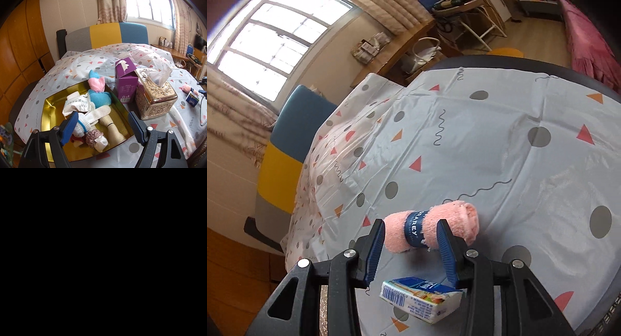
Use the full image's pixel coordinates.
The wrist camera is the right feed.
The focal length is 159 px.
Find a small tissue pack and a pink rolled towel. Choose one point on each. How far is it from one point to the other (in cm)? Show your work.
Small tissue pack: pixel (421, 302), depth ≈ 11.1 cm
Pink rolled towel: pixel (458, 222), depth ≈ 13.6 cm
Gap across the image ≈ 7.8 cm
Depth gap = 13.6 - 11.1 = 2.5 cm
Distance = √(gap across the image² + depth gap²) = √(7.8² + 2.5²) = 8.2 cm
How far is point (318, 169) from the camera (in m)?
0.42
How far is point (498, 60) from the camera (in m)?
0.20
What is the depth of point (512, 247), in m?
0.12
